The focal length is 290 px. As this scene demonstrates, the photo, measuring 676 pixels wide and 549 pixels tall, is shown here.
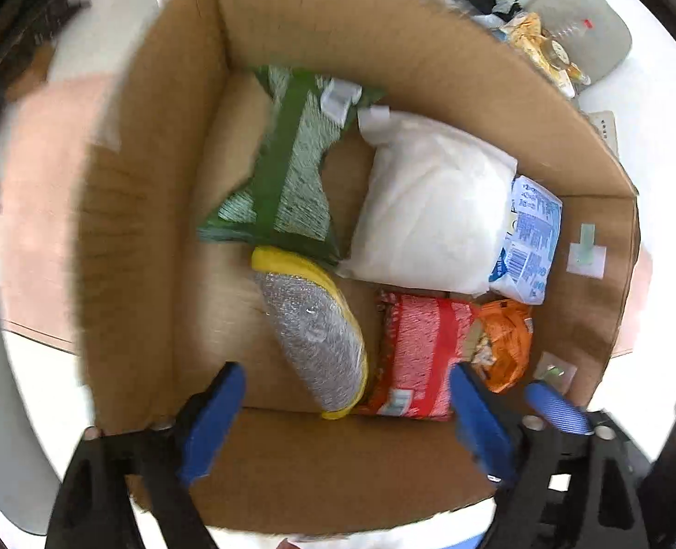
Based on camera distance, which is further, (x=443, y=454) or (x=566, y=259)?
(x=566, y=259)

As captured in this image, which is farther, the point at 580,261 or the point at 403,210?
the point at 580,261

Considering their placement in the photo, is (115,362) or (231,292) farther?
(231,292)

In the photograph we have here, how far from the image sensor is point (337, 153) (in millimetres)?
175

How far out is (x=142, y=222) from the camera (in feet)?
0.340

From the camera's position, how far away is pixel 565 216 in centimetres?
21.6

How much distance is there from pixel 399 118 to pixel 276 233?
0.323 ft

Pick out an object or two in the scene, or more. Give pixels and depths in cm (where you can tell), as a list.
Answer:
- red pack (413,354): 18.3 cm
- blue pack (529,238): 18.3 cm
- cardboard box (126,247): 9.4 cm
- pink rug (34,192)
- orange pack (506,340): 19.5 cm
- green pack (288,169): 12.7 cm

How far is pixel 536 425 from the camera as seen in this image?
65 millimetres

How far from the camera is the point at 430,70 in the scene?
0.416ft

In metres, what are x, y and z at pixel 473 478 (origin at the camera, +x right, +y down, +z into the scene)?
(0.091, 0.137, 0.138)

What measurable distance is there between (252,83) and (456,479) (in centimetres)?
29.4

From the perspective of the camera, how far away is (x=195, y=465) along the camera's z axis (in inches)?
2.38

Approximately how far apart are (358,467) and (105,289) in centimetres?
16.5

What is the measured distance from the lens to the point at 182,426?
6.8 cm

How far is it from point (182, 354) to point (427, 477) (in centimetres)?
18.4

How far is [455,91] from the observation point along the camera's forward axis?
139 mm

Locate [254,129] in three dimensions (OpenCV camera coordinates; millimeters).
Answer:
(-54, -93, 160)
